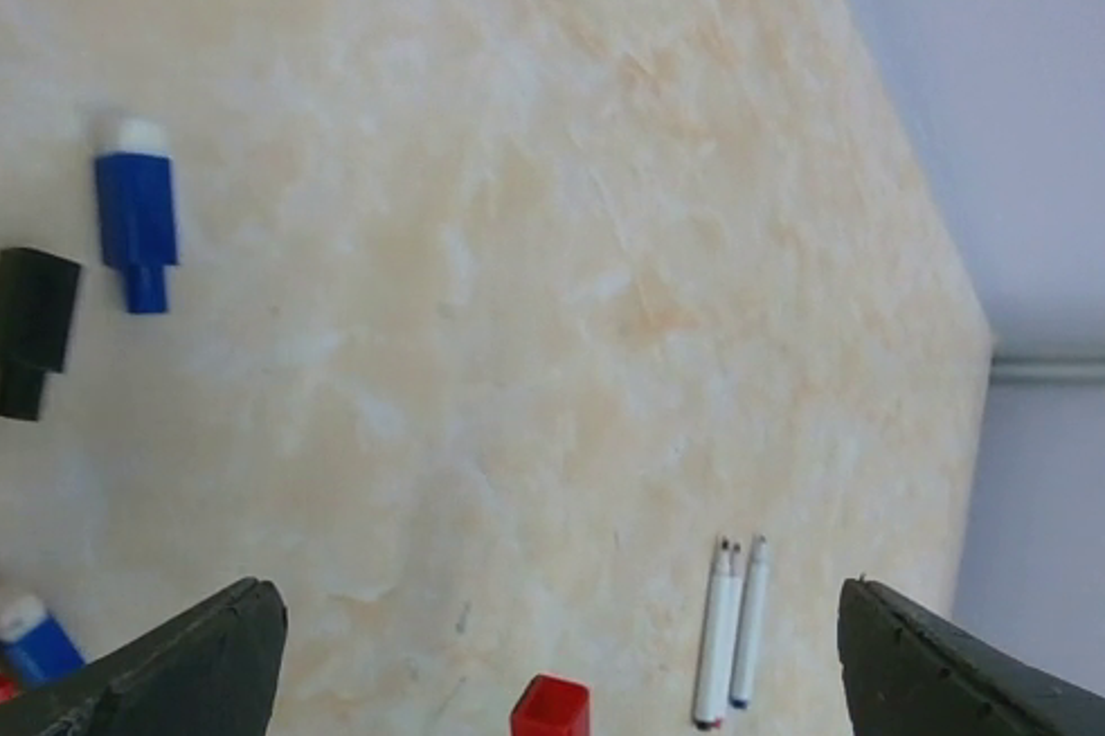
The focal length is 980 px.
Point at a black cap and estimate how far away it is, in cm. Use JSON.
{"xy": [32, 289], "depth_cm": 19.0}
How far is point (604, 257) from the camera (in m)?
0.364
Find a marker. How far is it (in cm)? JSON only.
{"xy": [131, 158], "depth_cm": 20.3}
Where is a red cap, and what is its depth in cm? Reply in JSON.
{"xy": [550, 721], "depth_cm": 18.0}
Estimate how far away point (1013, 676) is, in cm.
10.3
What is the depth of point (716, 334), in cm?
43.9
